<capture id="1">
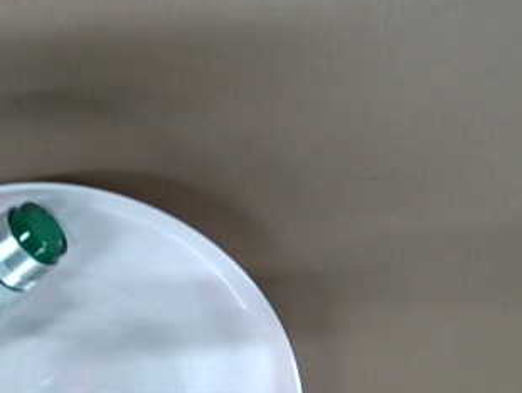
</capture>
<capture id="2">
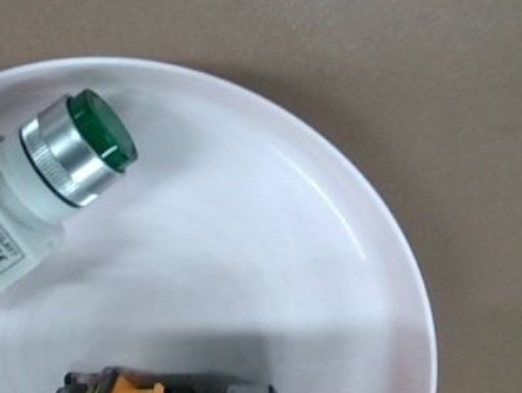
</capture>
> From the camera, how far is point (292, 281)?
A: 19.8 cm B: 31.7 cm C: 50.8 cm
A
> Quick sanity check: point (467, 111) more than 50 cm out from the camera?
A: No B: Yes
A
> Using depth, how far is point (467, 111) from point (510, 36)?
2.4 cm
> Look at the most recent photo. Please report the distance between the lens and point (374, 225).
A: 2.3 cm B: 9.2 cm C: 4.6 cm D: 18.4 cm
D
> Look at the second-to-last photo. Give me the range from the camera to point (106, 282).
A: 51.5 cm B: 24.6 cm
B
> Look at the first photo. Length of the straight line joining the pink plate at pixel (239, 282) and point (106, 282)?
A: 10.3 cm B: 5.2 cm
B
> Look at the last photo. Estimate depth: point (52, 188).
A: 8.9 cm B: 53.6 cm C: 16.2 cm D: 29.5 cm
C
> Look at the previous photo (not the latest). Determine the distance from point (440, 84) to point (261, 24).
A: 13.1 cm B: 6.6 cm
B
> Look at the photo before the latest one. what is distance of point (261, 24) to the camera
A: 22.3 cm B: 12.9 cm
A
